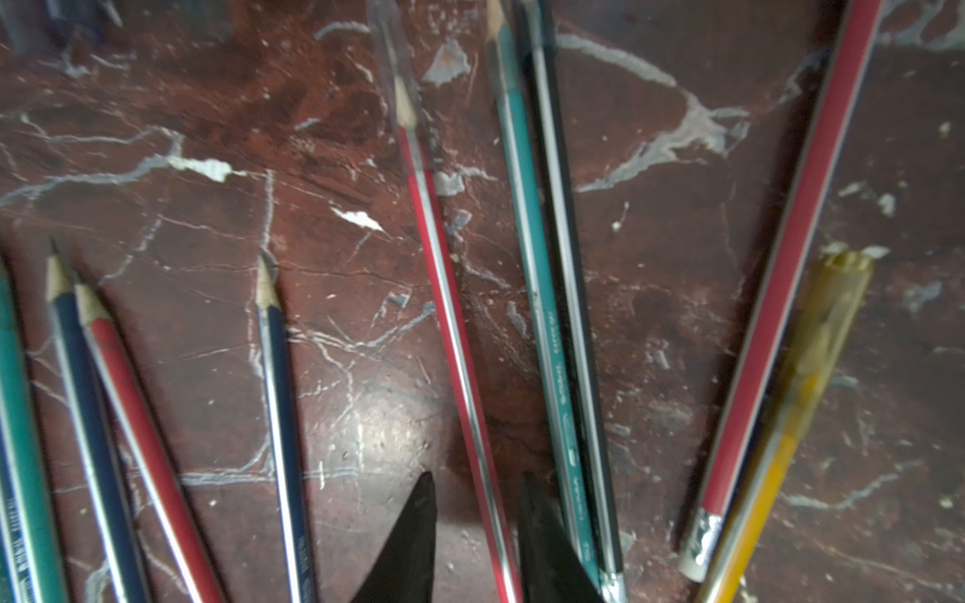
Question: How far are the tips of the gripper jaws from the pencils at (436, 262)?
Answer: 6.1 cm.

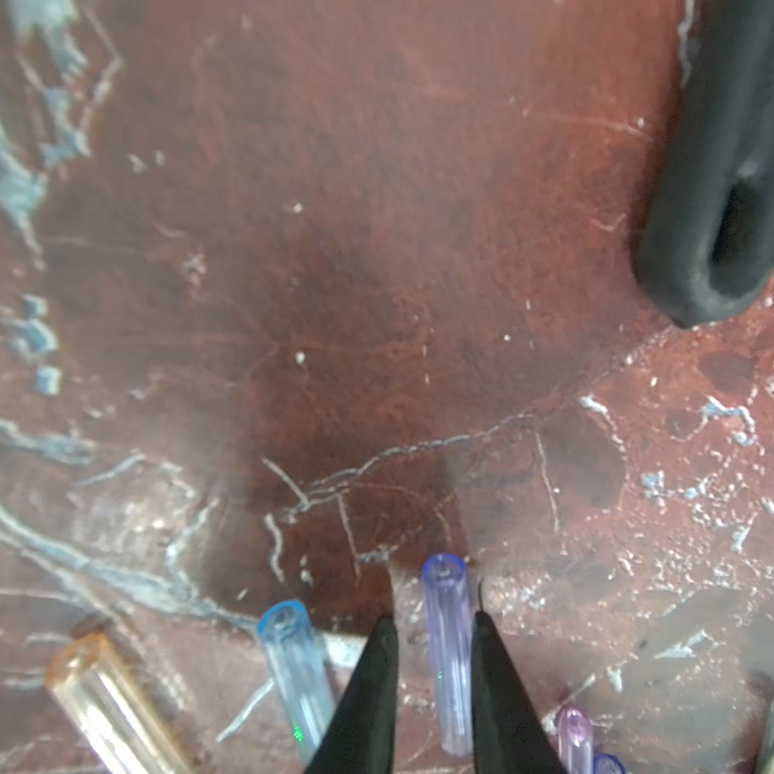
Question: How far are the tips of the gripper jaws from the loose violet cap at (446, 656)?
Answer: 1.1 cm.

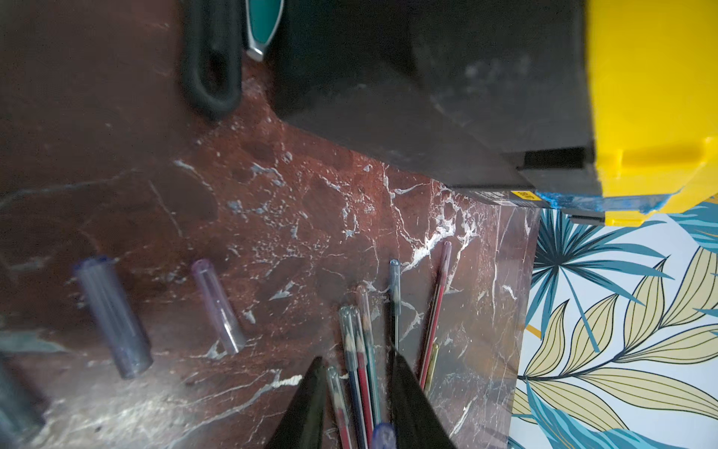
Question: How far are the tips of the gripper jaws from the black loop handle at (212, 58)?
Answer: 13.4 cm.

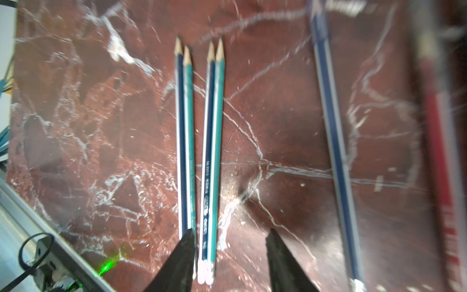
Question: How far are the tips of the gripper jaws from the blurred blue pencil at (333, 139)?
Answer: 8.4 cm.

